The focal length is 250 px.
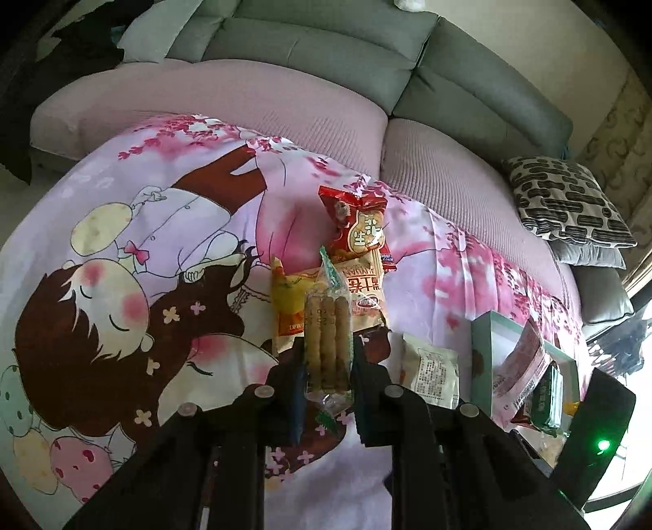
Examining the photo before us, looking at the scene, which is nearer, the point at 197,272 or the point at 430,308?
the point at 197,272

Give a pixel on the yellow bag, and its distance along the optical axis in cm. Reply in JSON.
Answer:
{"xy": [291, 299], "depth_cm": 15.3}

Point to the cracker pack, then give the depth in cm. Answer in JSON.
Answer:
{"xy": [328, 347], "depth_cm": 9.7}

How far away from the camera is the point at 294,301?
15.3 centimetres

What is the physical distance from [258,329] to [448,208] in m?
0.357

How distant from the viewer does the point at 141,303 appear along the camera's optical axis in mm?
141

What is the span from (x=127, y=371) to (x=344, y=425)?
0.150 meters

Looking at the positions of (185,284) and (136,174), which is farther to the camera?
(136,174)

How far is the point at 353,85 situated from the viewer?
0.626m

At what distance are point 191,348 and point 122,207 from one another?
5.75 inches

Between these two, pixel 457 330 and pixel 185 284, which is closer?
pixel 185 284

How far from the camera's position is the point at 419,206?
1.056 feet

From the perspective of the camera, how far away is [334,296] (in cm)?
10.3

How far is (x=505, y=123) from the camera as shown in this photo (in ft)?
1.984

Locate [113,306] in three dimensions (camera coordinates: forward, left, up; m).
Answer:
(0.130, 0.150, -0.018)

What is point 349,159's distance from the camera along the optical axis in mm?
365

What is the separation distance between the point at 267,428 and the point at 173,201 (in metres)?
0.202

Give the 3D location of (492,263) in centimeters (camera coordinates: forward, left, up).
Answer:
(30.7, -24.4, 2.6)

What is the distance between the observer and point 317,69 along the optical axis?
0.592 m
